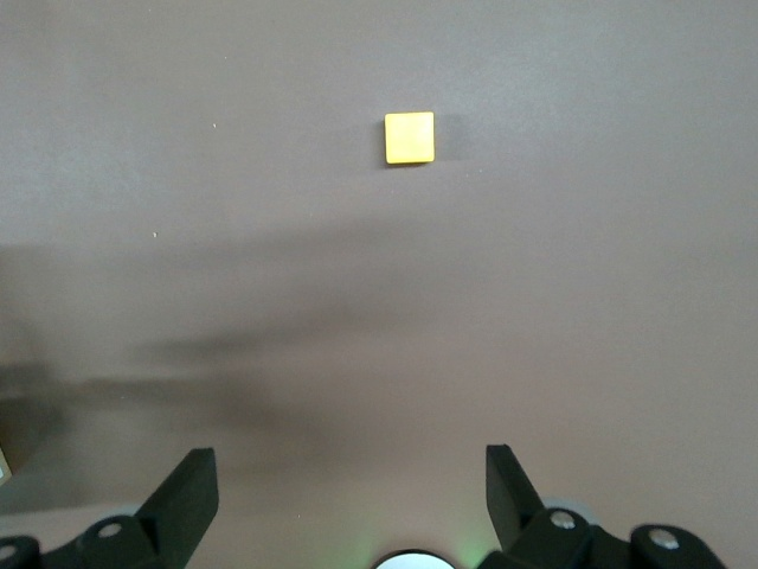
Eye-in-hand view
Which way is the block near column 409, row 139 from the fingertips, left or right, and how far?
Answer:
1.7 inches right.
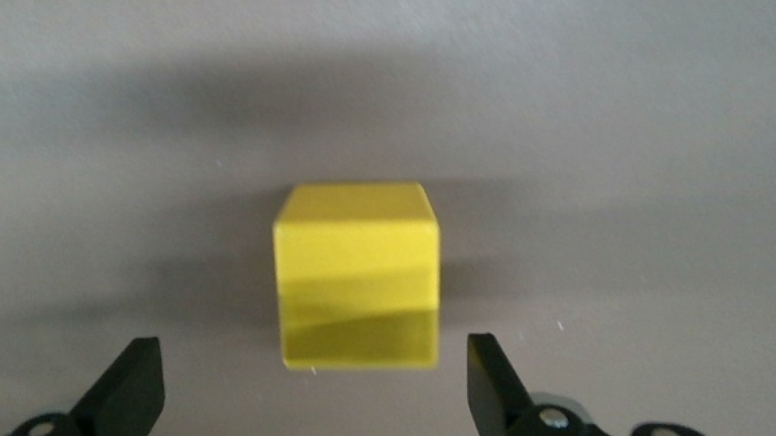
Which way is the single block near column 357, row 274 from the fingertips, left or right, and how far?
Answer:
0.5 inches right.
